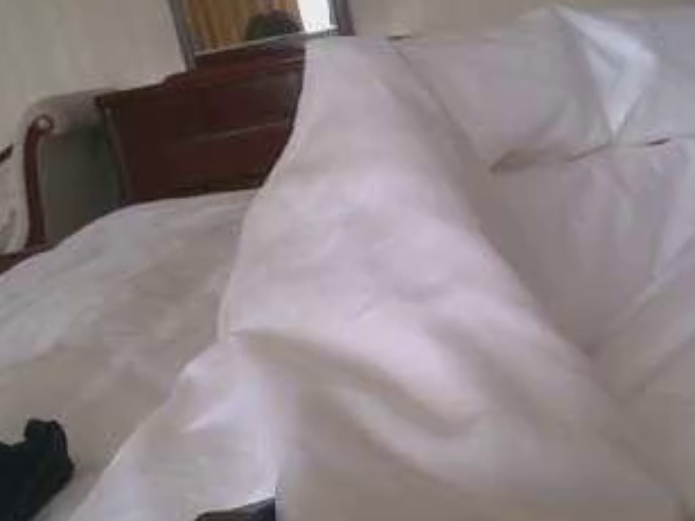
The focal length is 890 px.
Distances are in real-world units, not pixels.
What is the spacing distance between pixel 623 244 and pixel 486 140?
0.120 m

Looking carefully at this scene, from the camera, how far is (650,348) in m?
0.450

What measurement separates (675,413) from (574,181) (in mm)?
161

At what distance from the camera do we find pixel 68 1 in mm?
3824

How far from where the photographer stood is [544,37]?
51.5 cm

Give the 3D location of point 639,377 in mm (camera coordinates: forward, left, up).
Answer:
(430, -147, -59)

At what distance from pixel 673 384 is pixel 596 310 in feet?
0.238

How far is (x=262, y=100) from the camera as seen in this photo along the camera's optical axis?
3.331 metres

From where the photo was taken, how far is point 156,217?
173.8 cm

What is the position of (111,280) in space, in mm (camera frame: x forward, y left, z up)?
(1201, 305, -29)

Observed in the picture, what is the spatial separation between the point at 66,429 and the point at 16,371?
19.2cm

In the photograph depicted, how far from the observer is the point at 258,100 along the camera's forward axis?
3333mm

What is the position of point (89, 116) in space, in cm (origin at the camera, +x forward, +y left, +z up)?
(338.5, 93.0, 52.1)

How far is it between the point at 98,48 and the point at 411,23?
51.47 inches

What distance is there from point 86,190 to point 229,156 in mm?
592

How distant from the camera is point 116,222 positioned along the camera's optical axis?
183.6 centimetres

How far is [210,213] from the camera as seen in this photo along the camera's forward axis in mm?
1663

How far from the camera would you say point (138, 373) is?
0.837 meters
